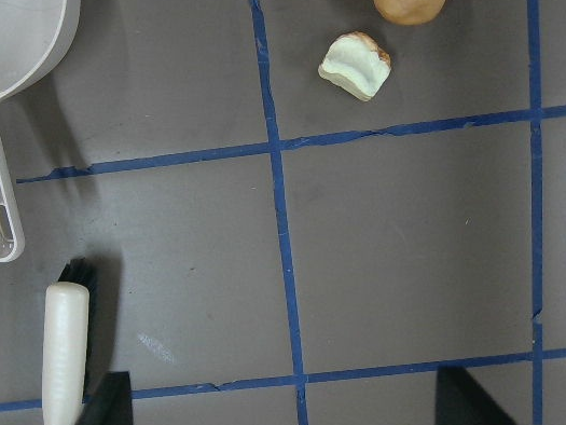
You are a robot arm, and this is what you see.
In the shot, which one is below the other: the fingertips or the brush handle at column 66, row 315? the fingertips
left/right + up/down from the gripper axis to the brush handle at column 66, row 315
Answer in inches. 6.7 inches to the left, then 3.0 inches down
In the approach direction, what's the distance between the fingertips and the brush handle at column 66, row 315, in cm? 27.7 centimetres
